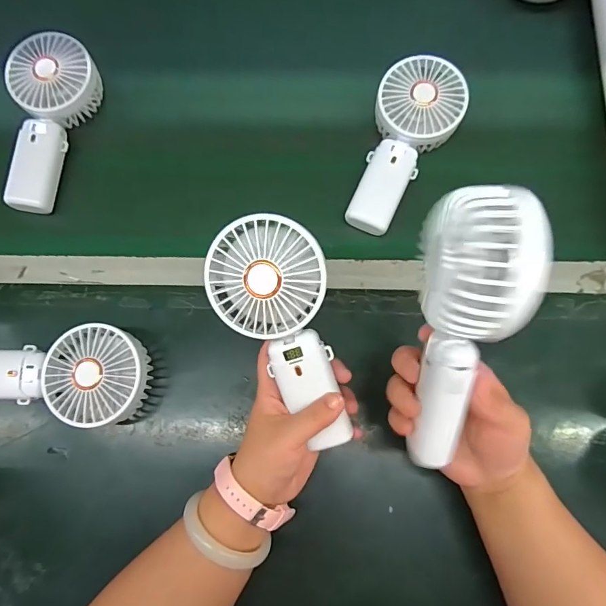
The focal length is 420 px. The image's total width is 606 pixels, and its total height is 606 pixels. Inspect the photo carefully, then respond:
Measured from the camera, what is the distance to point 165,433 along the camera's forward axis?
1.243 feet

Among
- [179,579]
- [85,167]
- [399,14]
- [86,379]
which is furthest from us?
[399,14]

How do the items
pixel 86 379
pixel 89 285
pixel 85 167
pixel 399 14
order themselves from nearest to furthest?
1. pixel 86 379
2. pixel 89 285
3. pixel 85 167
4. pixel 399 14

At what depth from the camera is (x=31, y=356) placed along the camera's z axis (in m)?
0.37

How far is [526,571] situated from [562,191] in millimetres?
363

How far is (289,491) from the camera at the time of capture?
1.071 ft

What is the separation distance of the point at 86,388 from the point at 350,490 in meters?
0.25

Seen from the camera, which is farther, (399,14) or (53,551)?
(399,14)

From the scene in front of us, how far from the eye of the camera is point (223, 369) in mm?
399

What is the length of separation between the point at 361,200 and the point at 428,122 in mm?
100

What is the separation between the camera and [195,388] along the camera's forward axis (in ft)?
1.31

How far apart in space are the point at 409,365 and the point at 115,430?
271 millimetres

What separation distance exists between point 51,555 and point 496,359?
44.6cm

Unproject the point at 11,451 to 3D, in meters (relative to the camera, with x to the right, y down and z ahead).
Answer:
(-0.268, 0.138, 0.369)

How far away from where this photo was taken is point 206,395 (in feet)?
1.30

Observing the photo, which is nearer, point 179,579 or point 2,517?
point 179,579

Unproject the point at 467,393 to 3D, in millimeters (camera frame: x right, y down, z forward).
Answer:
(105, 60, 270)

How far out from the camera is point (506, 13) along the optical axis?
530 mm

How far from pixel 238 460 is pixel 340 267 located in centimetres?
21.1

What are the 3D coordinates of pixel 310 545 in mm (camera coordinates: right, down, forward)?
(6, 220, 362)

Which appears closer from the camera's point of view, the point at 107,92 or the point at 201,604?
the point at 201,604

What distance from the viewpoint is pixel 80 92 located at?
45.2 cm

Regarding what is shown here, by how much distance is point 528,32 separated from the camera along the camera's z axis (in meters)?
0.52
